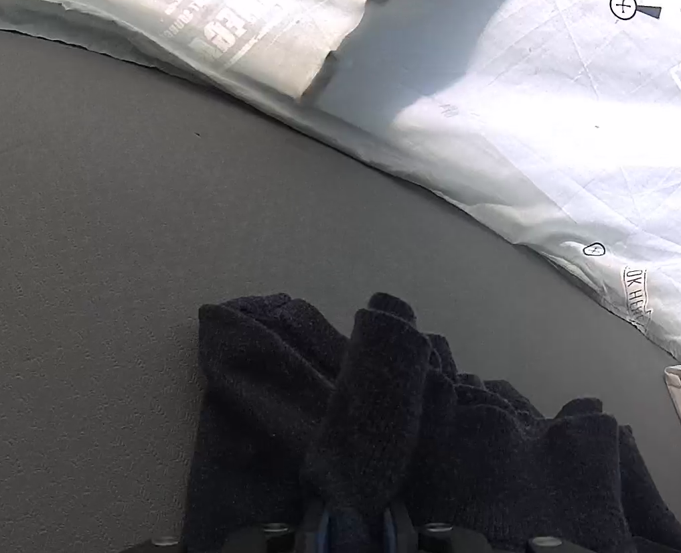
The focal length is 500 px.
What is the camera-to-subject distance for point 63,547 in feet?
0.449

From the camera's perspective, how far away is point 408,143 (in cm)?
45.5

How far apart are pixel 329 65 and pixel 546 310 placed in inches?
11.82

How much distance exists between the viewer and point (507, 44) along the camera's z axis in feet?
1.244

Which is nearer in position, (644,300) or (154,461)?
(154,461)

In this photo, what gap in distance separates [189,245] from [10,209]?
0.341 feet

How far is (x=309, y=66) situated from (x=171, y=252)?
23.1 centimetres

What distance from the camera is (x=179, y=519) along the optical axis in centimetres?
16.6

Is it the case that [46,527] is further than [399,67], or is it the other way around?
[399,67]

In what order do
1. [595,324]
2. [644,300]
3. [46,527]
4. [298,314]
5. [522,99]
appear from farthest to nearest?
[644,300] > [595,324] > [522,99] > [298,314] > [46,527]

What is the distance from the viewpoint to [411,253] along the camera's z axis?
38.1cm

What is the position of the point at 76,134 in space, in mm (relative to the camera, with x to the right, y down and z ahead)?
(-167, -99, 280)

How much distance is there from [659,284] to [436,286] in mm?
416

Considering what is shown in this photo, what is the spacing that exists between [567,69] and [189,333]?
0.381 metres

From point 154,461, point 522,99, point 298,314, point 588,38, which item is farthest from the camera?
point 522,99

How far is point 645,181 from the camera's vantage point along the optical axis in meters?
0.469

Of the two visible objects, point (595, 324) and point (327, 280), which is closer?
point (327, 280)

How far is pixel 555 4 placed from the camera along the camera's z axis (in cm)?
34.7

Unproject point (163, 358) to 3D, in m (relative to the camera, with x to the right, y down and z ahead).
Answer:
(-0.080, 0.034, 0.213)

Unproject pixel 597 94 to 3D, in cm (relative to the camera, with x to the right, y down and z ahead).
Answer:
(23.2, -18.2, 40.2)

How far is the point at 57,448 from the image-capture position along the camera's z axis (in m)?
0.161

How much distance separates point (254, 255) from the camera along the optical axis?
289mm

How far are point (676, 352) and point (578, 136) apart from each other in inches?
17.20
